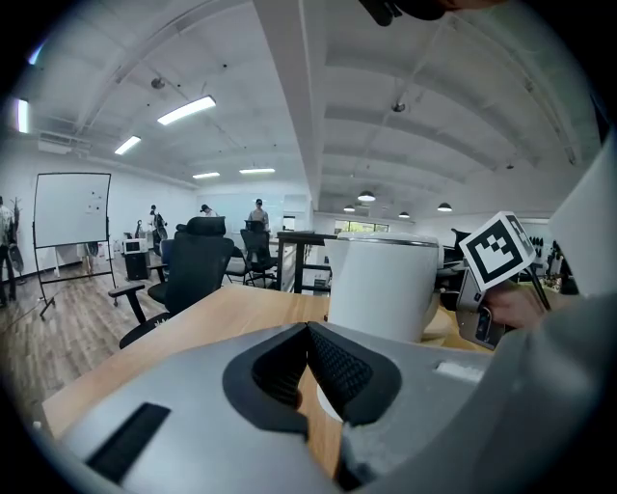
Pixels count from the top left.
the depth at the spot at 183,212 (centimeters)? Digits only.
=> 497.4
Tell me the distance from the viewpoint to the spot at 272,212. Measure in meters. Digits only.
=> 5.575
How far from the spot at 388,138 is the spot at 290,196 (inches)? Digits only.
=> 156.1
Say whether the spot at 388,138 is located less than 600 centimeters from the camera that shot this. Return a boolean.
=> true
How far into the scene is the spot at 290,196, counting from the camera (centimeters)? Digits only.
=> 565.5
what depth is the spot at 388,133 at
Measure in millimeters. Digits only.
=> 2784
